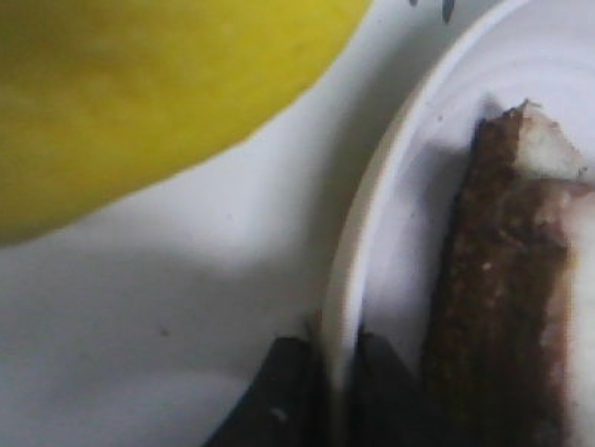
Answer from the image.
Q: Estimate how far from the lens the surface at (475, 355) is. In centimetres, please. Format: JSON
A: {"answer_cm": 13.6}
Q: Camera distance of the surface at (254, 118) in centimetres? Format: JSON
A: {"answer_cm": 8.9}
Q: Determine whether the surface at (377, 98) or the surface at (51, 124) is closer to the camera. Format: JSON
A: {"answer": "surface at (51, 124)"}
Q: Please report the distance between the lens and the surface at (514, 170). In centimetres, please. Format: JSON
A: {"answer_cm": 14.3}
